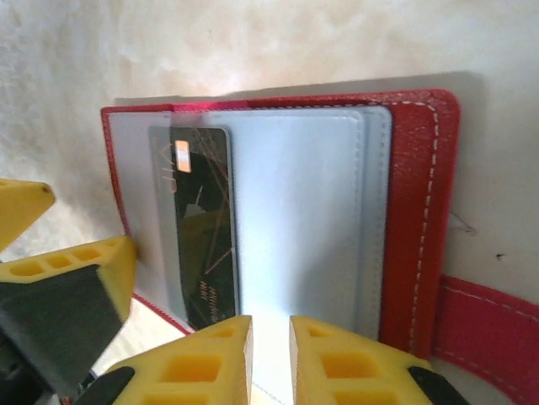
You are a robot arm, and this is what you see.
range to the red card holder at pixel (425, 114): 0.071 m
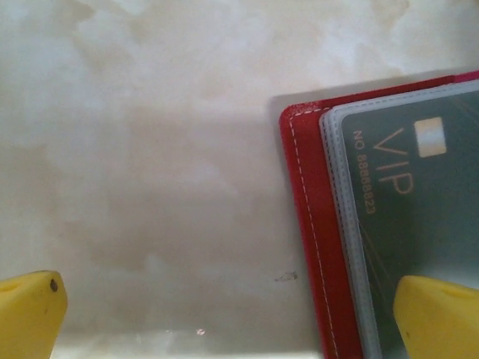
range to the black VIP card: 0.099 m
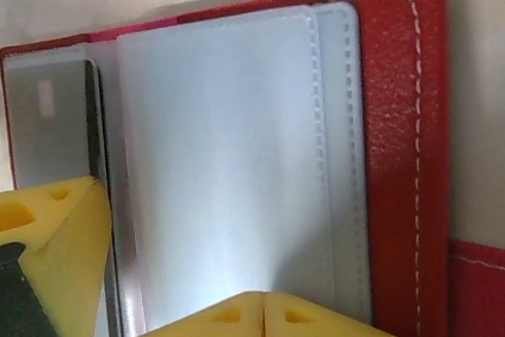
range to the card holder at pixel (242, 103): 0.090 m
